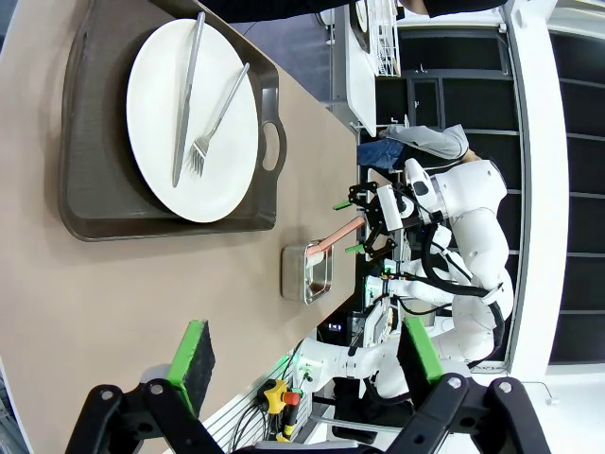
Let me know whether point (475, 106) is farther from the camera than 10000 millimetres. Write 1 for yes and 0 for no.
0

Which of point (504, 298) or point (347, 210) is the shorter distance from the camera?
point (504, 298)

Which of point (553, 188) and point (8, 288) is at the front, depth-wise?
point (8, 288)

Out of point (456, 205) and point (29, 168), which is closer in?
point (29, 168)

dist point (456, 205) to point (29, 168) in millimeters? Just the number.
628

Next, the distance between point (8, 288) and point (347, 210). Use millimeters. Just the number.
1022

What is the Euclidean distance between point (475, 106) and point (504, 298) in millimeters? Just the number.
4456

